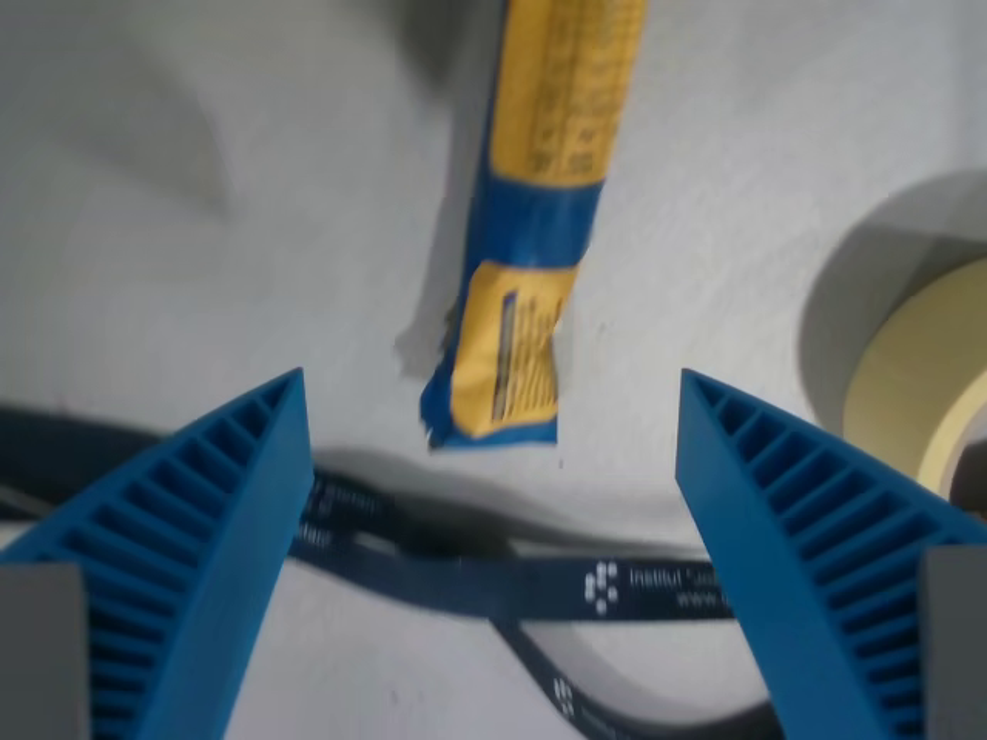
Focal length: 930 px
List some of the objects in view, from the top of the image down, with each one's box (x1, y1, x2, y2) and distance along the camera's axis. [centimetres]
beige tape roll: [844, 261, 987, 500]; 25.1 cm
black lanyard: [0, 410, 783, 740]; 28.3 cm

